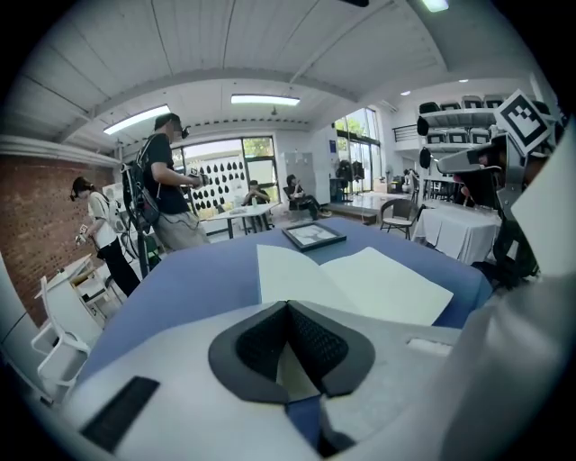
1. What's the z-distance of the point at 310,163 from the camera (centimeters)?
approximately 376.2 cm
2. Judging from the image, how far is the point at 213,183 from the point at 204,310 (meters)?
approximately 4.128 m
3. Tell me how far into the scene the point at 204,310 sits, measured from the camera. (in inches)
approximately 8.2 in
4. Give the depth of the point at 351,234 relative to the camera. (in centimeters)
approximately 44.3 cm
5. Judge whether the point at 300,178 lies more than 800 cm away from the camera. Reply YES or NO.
NO
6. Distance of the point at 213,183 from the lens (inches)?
approximately 138.3 in
